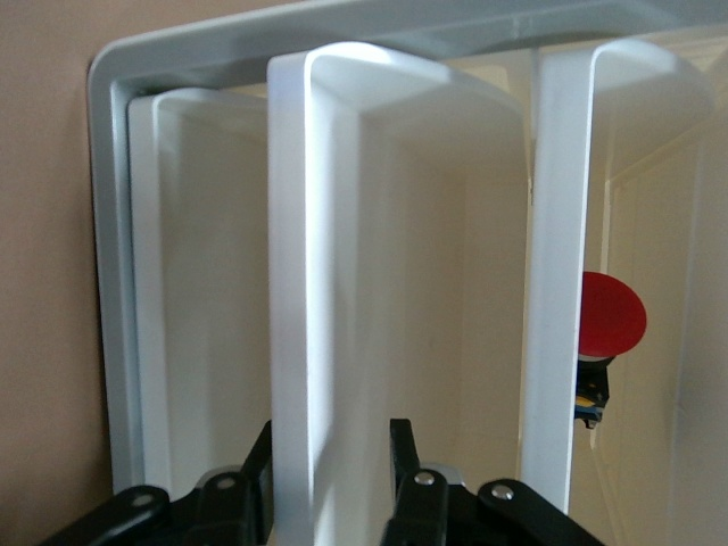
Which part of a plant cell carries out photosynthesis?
The chloroplast
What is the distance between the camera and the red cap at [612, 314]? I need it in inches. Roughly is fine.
6 inches
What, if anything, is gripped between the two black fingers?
Nothing firmly gripped; they're apart
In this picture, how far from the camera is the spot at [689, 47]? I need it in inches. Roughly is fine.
5 inches
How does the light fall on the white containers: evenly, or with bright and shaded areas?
It falls unevenly, with bright upper edges and shaded interiors.
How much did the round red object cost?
The photo gives no way to tell its price.
